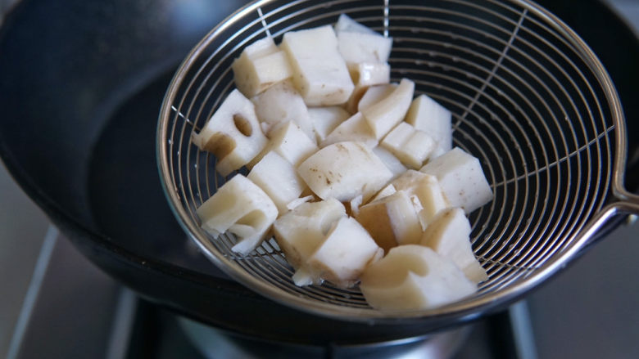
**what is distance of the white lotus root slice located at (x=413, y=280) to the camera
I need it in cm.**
About 31.1 centimeters from the camera.

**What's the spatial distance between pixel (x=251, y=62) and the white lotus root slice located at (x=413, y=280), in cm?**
Around 13.2 centimeters.

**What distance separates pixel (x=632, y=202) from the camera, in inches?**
About 12.5 inches from the camera.

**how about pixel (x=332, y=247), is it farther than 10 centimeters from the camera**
yes

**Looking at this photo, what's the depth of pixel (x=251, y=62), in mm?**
It's about 389 millimeters away.

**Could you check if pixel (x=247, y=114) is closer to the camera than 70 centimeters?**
yes

